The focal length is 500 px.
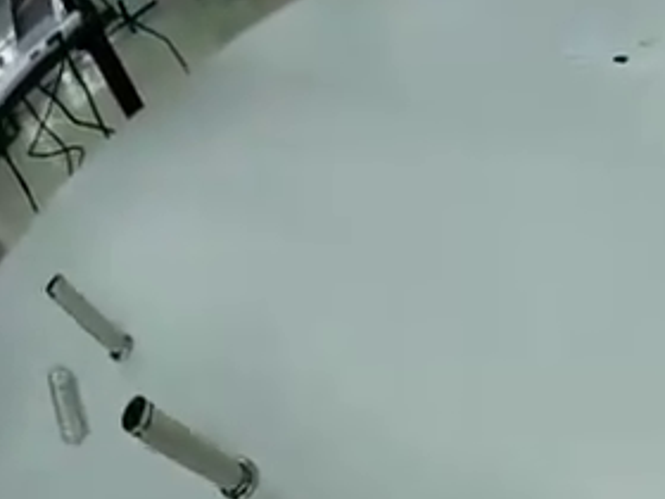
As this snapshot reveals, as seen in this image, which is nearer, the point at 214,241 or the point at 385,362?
the point at 385,362

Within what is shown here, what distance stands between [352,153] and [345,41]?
205 millimetres

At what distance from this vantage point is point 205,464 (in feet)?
0.509

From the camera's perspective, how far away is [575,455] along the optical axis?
0.127 m

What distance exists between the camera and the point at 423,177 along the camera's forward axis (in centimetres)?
24.8

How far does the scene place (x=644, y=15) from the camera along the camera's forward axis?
1.041 ft

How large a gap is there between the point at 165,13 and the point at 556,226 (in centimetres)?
612.1

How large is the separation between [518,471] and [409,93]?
25.2 cm

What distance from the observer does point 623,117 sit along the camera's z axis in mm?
229

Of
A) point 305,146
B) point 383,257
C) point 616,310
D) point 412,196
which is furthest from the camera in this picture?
point 305,146

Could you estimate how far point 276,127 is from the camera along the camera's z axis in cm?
36.0

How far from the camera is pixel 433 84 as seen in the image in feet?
1.044

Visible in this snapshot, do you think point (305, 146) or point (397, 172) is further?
point (305, 146)

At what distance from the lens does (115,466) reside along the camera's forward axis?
21.0cm

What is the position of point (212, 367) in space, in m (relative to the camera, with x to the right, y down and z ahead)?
(-0.056, 0.049, 0.220)

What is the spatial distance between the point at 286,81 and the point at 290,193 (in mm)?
177

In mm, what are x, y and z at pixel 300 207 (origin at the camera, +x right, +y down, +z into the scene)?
(-18, -22, 272)

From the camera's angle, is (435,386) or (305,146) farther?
(305,146)

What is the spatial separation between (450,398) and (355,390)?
36 millimetres

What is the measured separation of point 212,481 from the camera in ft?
0.531

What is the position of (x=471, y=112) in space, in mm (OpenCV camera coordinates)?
(74, -80, 277)

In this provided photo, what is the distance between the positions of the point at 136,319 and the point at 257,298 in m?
0.089

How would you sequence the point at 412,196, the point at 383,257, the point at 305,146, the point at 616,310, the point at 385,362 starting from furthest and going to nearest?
the point at 305,146, the point at 412,196, the point at 383,257, the point at 385,362, the point at 616,310
